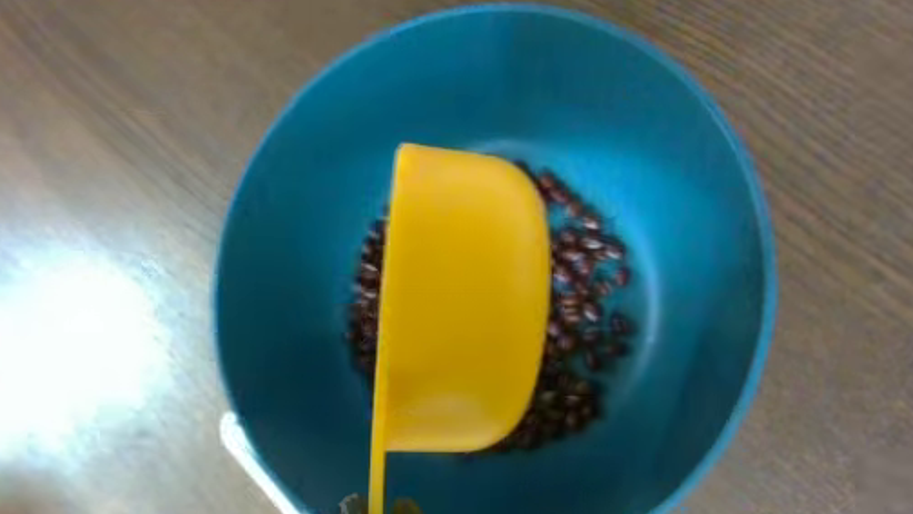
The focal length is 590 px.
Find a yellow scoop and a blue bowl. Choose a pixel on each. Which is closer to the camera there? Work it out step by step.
Yellow scoop: at (465, 295), depth ≈ 10.2 cm
Blue bowl: at (512, 80), depth ≈ 20.1 cm
Depths: 10.2 < 20.1
Answer: yellow scoop
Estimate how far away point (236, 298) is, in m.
0.210
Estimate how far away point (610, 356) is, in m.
0.213
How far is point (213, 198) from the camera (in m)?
0.338
